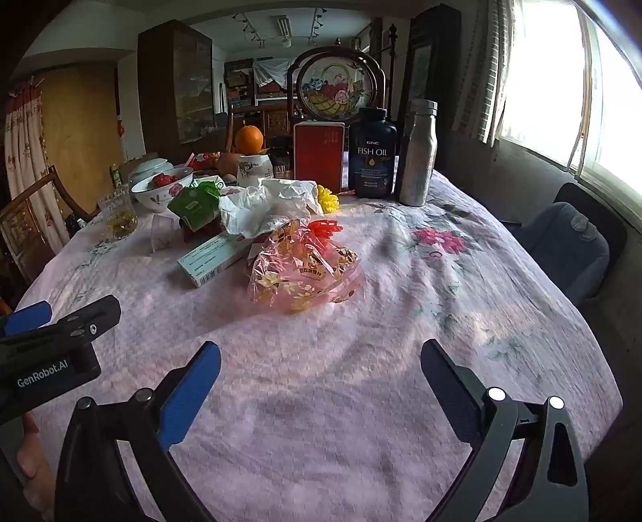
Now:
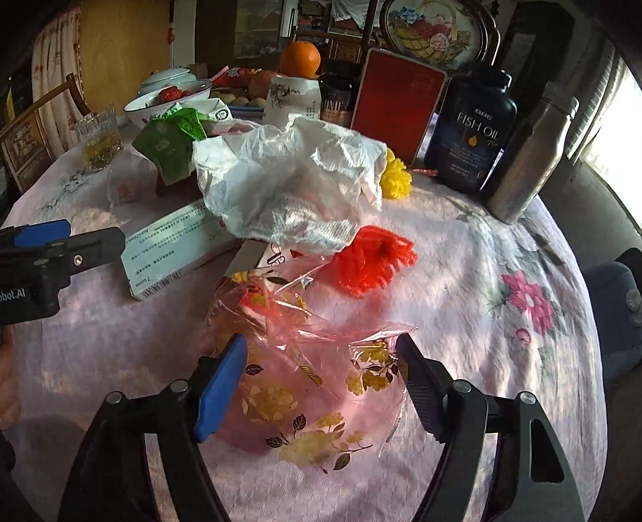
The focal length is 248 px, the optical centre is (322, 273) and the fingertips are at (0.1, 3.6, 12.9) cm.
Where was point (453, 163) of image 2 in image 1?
[365, 181]
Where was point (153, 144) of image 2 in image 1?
[185, 205]
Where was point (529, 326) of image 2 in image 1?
[439, 250]
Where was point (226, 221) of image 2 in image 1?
[243, 234]
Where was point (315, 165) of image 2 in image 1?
[281, 199]
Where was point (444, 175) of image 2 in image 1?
[362, 191]
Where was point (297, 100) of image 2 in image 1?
[258, 170]
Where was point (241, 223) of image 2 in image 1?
[251, 234]
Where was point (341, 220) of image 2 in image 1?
[300, 219]
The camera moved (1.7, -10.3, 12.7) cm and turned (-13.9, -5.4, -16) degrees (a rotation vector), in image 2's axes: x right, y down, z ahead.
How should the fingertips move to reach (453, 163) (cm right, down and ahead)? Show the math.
Same point in image 1: (365, 181)
Lens distortion: too large to triangulate
Depth by eye ~ 25.2 cm
Right of the camera ~ 16.1 cm
Down from the camera ~ -13.5 cm
Offset = (right, down, depth) - fingertips = (16.1, -13.5, 25.2) - (0.1, 3.6, 12.9) = (16.0, -17.1, 12.3) cm
Between the fingers? no
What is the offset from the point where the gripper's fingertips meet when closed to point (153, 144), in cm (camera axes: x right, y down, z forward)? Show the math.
Same point in image 1: (185, 205)
Lens distortion: too large to triangulate
Depth by eye ~ 14.7 cm
Right of the camera ~ -13.8 cm
Down from the camera ~ -10.6 cm
Offset = (right, down, depth) - fingertips = (-13.8, -10.6, 14.7) - (0.1, 3.6, 12.9) = (-13.9, -14.2, 1.8) cm
Between the fingers? no
